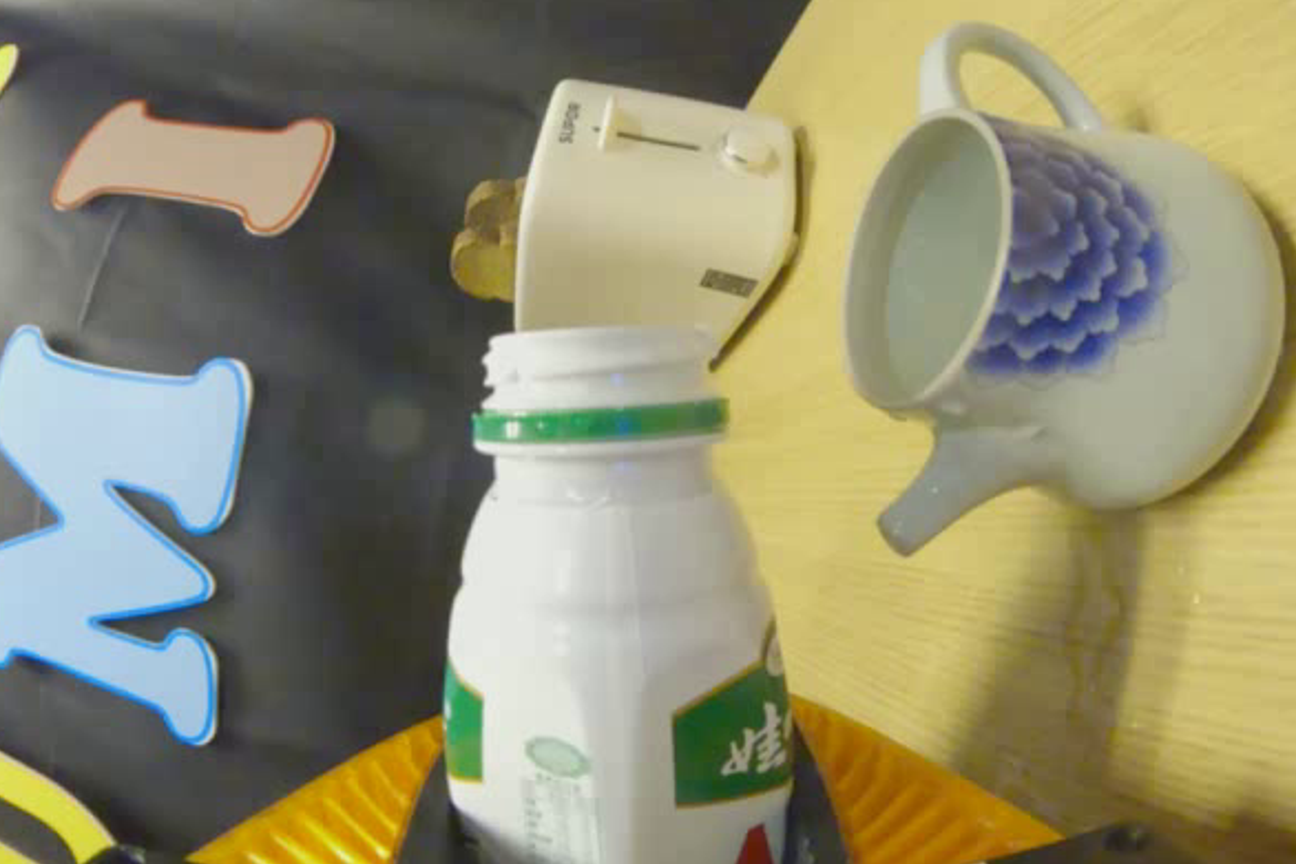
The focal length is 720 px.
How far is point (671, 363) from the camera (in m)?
0.101
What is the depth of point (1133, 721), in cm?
10.7
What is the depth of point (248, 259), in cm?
58.3
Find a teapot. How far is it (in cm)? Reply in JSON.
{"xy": [1071, 292], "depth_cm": 8.9}
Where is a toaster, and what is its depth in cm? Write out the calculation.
Pixel: (651, 204)
Opposite edges: (517, 202), (796, 235)
Span in the image = sqrt((796 - 517)^2 + (235 - 202)^2) = 281 px
Real span ≈ 16.4 cm
Distance from the camera = focal length * real span / span in the image = 720 * 16.4 / 281 = 42.0 cm
